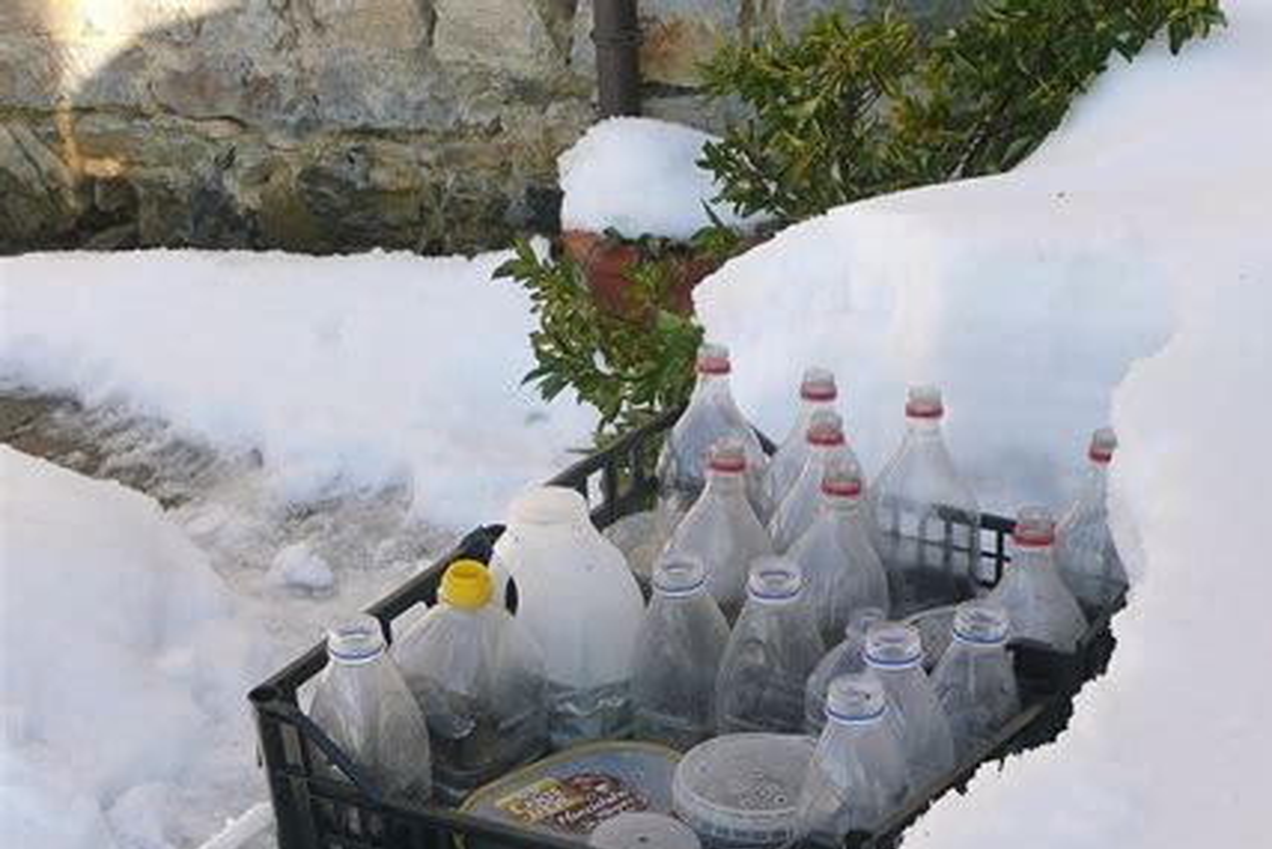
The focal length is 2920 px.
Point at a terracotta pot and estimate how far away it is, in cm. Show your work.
Location: (621, 266)
Edge pixels: (564, 251), (695, 284)
Span in the image = √((695 − 564)² + (284 − 251)²) = 135 px
True span ≈ 17.2 cm
Depth = focal length × true span / span in the image = 2920 × 17.2 / 135 = 372.0 cm
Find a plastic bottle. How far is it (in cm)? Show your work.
Location: (573, 612)
Edge pixels: (540, 490), (606, 737)
Span in the image = √((606 − 540)² + (737 − 490)²) = 256 px
True span ≈ 20.6 cm
Depth = focal length × true span / span in the image = 2920 × 20.6 / 256 = 235.0 cm
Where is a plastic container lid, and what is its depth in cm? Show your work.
Location: (743, 787)
Edge pixels: (674, 805), (808, 767)
Span in the image = √((808 − 674)² + (805 − 767)²) = 139 px
True span ≈ 10.5 cm
Depth = focal length × true span / span in the image = 2920 × 10.5 / 139 = 220.6 cm
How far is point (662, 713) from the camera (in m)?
2.33
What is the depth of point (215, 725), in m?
3.04
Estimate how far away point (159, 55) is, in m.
4.44
